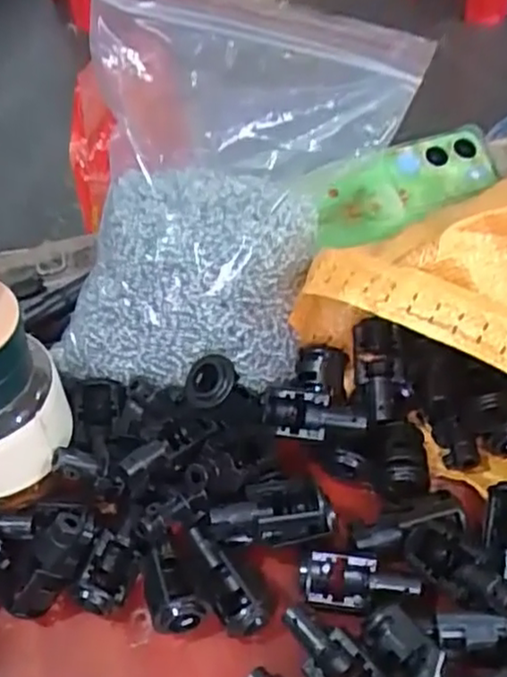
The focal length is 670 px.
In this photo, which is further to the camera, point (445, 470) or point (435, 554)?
point (445, 470)

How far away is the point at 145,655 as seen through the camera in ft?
0.960

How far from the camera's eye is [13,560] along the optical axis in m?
0.306

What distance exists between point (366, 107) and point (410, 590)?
0.238 m

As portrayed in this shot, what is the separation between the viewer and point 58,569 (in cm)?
28.8

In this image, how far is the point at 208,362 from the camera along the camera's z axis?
31.9cm

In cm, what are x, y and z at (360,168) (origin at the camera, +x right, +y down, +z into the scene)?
(6.5, -10.3, 42.8)

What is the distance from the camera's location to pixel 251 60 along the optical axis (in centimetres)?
35.2

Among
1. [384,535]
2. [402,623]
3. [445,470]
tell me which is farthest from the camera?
[445,470]

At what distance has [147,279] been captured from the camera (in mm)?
330

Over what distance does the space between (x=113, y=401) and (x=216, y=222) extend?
0.110 m

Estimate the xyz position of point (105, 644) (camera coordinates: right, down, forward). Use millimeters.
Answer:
(-68, 141, 296)

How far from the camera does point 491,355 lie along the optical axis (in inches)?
10.72

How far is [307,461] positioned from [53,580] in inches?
5.40

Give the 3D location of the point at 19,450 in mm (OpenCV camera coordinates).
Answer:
(-108, 52, 301)

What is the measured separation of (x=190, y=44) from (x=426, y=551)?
26.8 centimetres

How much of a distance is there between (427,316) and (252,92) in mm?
163

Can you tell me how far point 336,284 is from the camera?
295mm

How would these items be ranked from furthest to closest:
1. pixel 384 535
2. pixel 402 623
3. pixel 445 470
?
pixel 445 470
pixel 384 535
pixel 402 623

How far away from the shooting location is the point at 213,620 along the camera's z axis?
0.978 ft

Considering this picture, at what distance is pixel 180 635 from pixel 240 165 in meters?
0.238

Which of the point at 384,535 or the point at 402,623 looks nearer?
the point at 402,623
